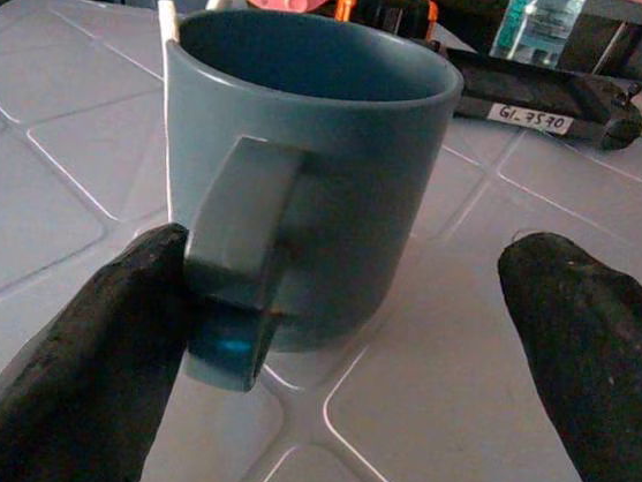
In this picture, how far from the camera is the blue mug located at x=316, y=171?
3.8 in
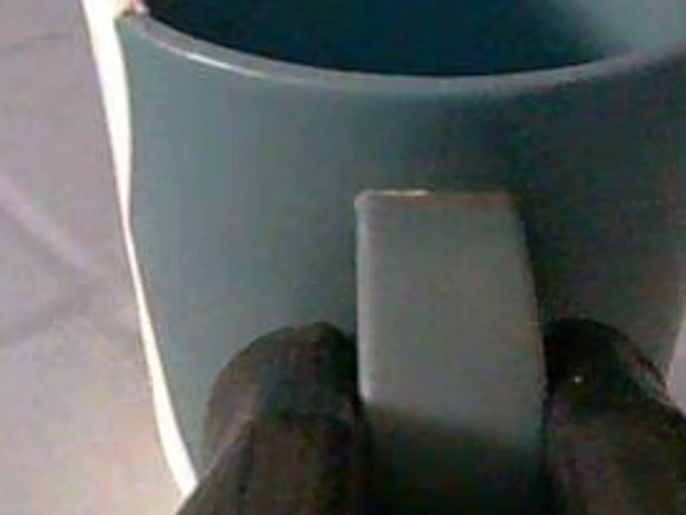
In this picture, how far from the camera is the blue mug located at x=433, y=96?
3.4 in
